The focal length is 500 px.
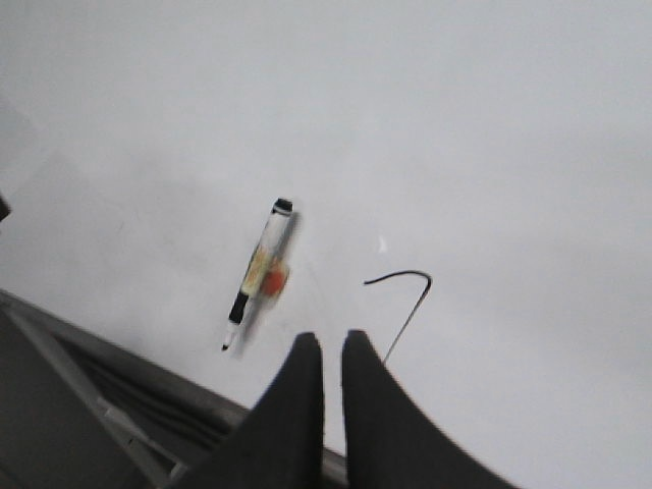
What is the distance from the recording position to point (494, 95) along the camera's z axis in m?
0.315

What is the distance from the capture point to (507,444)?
1.000 ft

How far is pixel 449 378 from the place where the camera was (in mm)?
327

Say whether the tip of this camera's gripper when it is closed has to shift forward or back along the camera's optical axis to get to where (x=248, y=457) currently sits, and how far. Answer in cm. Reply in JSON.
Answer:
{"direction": "back", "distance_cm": 5.0}

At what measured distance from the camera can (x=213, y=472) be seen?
0.064 meters

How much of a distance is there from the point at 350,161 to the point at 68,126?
0.435m

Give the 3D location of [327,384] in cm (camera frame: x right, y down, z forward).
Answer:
(-0.2, 11.6, 38.6)

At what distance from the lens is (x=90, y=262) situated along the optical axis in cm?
59.1

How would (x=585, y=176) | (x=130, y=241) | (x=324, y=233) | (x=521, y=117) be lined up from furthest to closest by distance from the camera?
1. (x=130, y=241)
2. (x=324, y=233)
3. (x=521, y=117)
4. (x=585, y=176)

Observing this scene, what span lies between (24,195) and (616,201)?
2.341 feet

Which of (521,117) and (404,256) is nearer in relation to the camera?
(521,117)

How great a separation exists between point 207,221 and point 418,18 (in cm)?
25.8

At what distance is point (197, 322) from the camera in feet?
1.564

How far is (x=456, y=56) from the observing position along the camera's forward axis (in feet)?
1.084

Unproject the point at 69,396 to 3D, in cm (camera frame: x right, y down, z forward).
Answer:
(-58.1, 36.4, 112.4)

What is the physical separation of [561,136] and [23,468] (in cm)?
125.4

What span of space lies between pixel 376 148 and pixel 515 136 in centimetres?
9.9

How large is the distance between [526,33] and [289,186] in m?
0.205

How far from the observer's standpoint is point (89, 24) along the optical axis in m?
0.607

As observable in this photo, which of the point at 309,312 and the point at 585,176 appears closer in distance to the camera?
the point at 585,176

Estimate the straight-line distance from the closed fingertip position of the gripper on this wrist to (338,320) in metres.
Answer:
0.266

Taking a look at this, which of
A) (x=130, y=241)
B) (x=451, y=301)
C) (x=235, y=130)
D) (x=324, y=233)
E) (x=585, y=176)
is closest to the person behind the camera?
(x=585, y=176)

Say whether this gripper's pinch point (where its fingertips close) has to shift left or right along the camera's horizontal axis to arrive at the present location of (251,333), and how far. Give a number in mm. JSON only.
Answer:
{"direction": "left", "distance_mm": 70}

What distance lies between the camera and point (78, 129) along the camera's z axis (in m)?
0.617

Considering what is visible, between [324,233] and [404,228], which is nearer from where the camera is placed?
[404,228]

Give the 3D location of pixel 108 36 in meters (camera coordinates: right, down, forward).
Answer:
(-0.256, -0.228, 0.581)

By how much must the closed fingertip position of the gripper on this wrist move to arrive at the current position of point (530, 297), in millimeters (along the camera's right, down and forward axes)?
(119, 6, 182)
